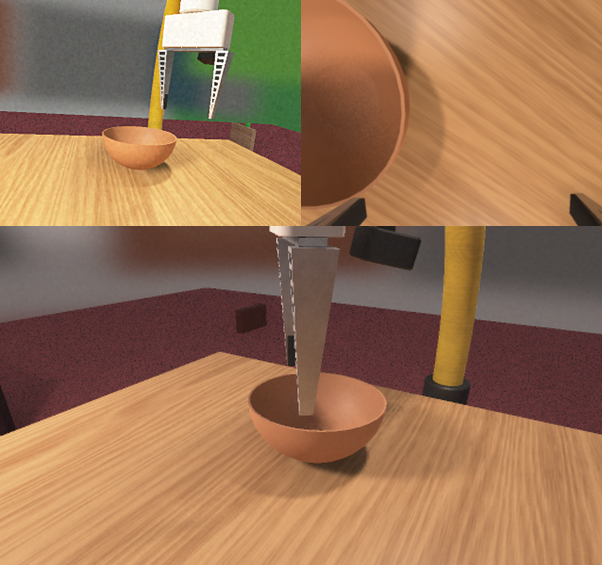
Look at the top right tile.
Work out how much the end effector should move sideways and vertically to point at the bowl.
Left: 169mm, then up: 41mm

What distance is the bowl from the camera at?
271mm

